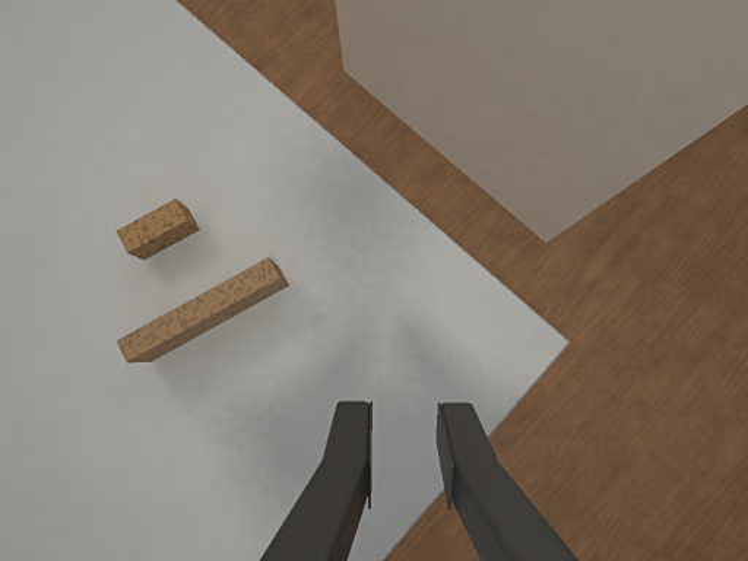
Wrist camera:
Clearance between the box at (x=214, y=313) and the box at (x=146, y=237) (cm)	5.8
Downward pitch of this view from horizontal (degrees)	82
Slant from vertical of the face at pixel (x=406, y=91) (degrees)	0
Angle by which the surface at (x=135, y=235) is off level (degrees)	0
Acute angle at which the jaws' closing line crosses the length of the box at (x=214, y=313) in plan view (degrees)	30
